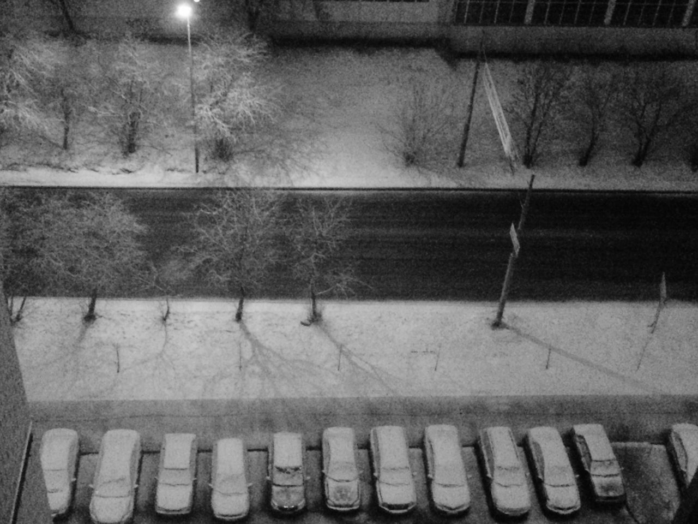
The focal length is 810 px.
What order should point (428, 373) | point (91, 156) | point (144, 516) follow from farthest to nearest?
1. point (91, 156)
2. point (428, 373)
3. point (144, 516)

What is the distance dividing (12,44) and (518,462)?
2532 centimetres

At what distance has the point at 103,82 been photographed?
35.0 meters

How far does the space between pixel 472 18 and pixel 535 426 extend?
22.8m

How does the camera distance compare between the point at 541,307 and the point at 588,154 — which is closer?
the point at 541,307

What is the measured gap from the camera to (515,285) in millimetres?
30500

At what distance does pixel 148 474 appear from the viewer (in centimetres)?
2372

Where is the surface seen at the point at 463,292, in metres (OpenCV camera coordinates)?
(4.23, 1.14, 30.02)

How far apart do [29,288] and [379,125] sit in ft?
54.6

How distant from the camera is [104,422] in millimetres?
24641

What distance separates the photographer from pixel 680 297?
30531 mm

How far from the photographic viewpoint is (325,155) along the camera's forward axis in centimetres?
3516

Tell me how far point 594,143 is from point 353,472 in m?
19.7

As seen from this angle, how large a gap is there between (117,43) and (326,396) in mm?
21489

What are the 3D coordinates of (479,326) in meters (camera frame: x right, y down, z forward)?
(4.61, 2.26, 28.59)

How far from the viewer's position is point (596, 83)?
3866 centimetres

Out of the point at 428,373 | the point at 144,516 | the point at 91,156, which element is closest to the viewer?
the point at 144,516

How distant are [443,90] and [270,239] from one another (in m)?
12.8

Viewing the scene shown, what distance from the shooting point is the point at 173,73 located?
37.8 meters

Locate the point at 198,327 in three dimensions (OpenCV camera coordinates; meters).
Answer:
(-5.16, 2.26, 27.81)

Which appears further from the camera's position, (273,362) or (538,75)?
(538,75)

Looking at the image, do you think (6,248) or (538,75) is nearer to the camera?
(6,248)

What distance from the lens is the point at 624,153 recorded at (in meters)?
36.8
